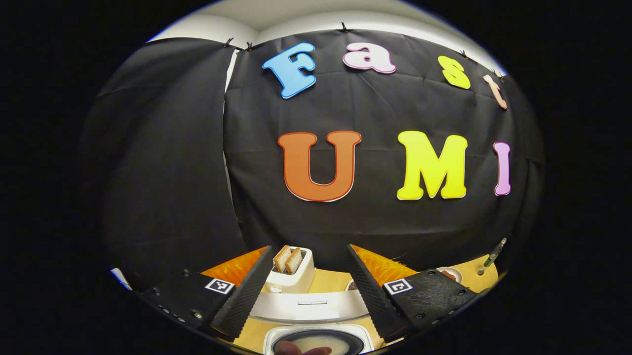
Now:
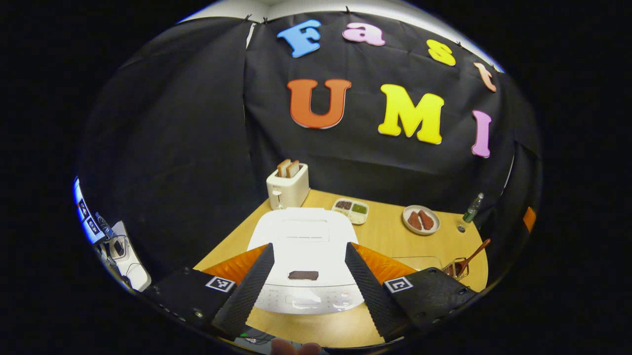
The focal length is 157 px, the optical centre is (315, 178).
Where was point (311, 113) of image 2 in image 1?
[312, 182]
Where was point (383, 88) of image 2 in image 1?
[401, 137]
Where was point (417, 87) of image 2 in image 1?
[438, 129]
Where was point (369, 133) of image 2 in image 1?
[385, 200]
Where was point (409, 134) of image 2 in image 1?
[432, 194]
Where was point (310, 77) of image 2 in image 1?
[307, 128]
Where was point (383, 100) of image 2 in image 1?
[402, 155]
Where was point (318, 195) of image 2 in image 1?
[325, 277]
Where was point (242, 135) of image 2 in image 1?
[228, 205]
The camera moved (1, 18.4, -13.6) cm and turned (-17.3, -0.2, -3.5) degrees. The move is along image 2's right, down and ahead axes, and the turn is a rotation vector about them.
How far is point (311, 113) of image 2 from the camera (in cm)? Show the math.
Match in image 1: (312, 182)
Lens distortion: too large to triangulate
Estimated depth ≈ 69.8 cm
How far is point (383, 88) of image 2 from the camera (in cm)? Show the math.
Match in image 1: (401, 137)
Lens distortion: too large to triangulate
Estimated depth ≈ 55.2 cm
